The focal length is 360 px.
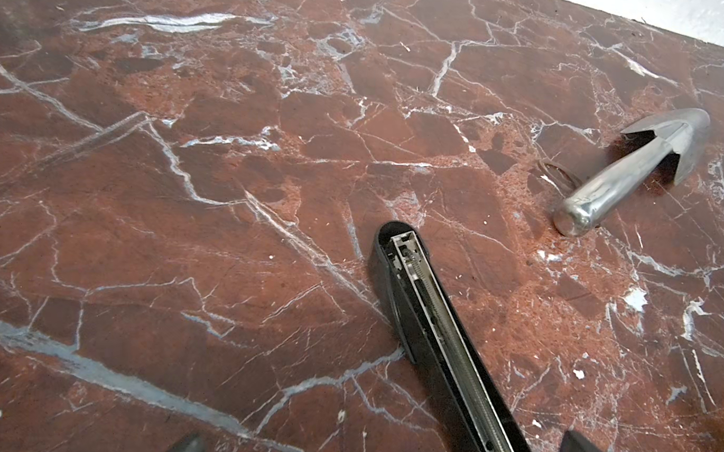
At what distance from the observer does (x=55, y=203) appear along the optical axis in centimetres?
18.8

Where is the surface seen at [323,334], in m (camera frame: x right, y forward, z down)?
(-0.019, 0.178, 0.052)

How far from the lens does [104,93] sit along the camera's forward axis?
22.9 centimetres

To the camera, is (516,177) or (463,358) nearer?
(463,358)

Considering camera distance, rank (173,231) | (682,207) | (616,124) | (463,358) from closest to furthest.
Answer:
(463,358) → (173,231) → (682,207) → (616,124)

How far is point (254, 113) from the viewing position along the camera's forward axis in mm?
244

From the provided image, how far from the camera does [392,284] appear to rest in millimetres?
178

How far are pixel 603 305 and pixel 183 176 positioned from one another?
0.881ft

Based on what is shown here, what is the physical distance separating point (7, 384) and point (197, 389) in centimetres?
7.0

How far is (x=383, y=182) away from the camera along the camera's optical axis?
0.774ft

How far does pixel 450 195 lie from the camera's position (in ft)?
0.794

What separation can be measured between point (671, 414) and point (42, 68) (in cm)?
41.7

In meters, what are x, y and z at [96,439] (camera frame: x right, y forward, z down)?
(-0.104, 0.142, 0.079)

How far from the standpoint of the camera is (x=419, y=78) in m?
0.299

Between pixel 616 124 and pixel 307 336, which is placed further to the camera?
pixel 616 124

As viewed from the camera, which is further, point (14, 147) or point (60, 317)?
point (14, 147)

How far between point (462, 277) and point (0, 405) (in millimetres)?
215

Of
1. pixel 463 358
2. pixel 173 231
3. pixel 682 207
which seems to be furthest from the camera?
pixel 682 207

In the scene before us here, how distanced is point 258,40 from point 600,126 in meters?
0.301

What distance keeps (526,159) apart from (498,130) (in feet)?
0.104

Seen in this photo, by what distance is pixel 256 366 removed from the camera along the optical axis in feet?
0.542

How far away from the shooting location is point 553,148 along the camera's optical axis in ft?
0.952

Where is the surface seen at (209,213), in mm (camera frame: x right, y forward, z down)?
(-83, 201, -6)
